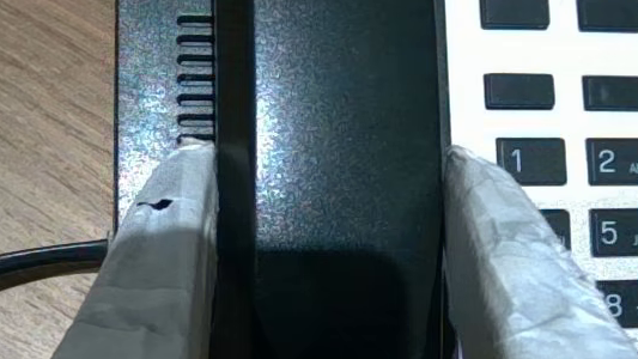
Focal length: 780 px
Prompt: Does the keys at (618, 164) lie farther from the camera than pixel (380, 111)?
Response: Yep

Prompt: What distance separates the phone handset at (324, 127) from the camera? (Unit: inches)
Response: That's 4.0 in.

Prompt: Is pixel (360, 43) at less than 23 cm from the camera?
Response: Yep

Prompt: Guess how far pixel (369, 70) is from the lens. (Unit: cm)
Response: Close to 10.6 cm.

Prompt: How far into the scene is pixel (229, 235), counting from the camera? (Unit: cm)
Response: The camera is 10.0 cm from pixel (229, 235).

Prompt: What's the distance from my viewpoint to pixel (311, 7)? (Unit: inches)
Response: About 4.2 in from the camera.

